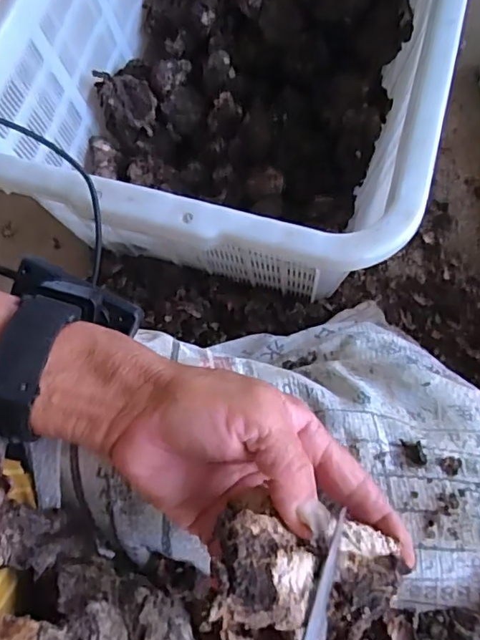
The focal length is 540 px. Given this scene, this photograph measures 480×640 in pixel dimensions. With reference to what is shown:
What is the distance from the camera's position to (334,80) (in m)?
0.645

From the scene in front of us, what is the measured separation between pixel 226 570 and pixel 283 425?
0.191 ft

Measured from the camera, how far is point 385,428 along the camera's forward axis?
28.5 cm

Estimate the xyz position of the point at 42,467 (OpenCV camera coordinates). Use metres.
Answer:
(-0.099, 0.074, 0.277)

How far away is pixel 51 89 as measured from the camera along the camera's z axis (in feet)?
2.000

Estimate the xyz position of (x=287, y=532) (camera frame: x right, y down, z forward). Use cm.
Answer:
(1.9, 8.5, 22.4)

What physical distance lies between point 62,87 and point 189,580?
1.877ft

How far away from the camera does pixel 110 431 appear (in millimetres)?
246

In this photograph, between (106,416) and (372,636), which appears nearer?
(106,416)

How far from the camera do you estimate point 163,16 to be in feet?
2.398

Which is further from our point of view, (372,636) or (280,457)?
(372,636)

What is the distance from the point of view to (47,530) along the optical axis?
25.4cm

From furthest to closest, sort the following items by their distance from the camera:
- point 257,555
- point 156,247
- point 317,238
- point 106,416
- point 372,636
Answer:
1. point 156,247
2. point 317,238
3. point 372,636
4. point 106,416
5. point 257,555

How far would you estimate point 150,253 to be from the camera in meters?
0.664

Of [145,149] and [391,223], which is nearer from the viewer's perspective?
[391,223]

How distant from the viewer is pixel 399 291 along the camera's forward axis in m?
0.710

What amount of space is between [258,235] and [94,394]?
0.228 meters

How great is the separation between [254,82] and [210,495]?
1.926ft

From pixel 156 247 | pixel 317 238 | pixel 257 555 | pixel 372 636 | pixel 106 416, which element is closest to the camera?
pixel 257 555

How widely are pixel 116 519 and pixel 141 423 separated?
0.235ft

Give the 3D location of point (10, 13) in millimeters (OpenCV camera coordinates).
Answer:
(-228, -305, 511)

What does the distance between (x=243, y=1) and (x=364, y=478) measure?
0.650 metres

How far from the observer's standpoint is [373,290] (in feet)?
2.333
